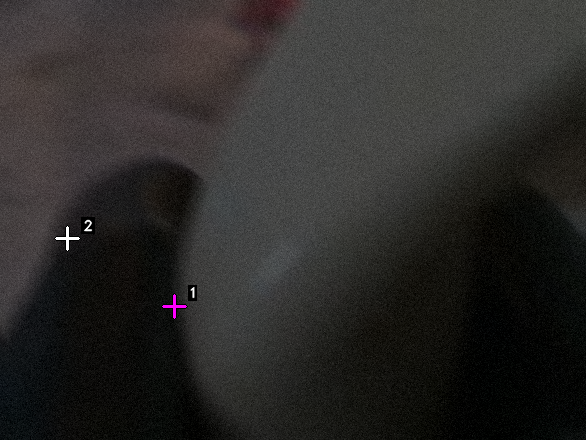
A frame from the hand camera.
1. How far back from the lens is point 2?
80 mm.
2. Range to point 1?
69 mm.
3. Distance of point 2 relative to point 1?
16 mm.
